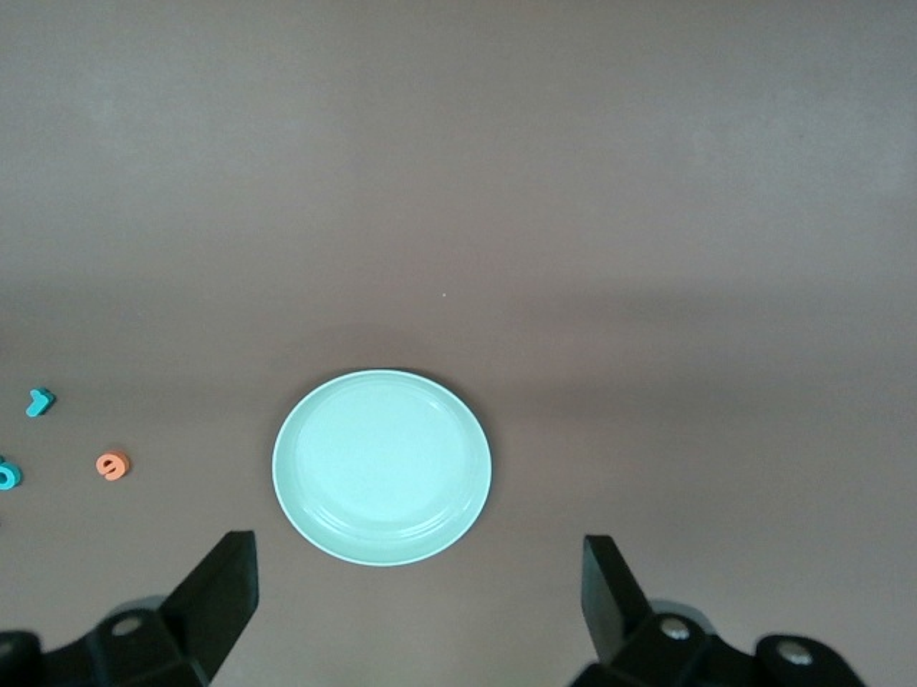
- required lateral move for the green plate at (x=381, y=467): left
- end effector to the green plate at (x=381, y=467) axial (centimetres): 35.1
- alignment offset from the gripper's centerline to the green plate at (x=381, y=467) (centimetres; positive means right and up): -6.1, -9.6
